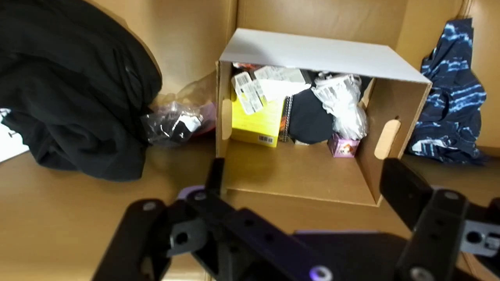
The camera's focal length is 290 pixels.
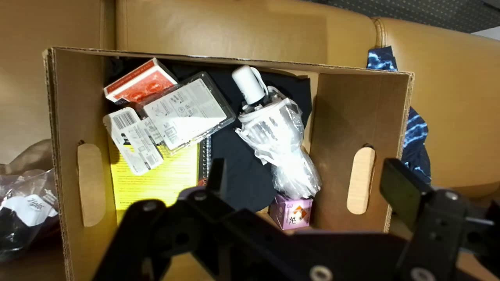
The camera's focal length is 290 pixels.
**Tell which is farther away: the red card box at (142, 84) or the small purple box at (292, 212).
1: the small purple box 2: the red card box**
1

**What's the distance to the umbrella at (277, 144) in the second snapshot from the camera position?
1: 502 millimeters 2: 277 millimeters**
1

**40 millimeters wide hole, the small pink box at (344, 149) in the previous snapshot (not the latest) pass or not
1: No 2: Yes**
1

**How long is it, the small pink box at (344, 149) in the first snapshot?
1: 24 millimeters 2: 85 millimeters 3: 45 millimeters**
2

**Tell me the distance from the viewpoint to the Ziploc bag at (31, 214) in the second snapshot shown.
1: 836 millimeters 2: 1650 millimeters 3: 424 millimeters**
3

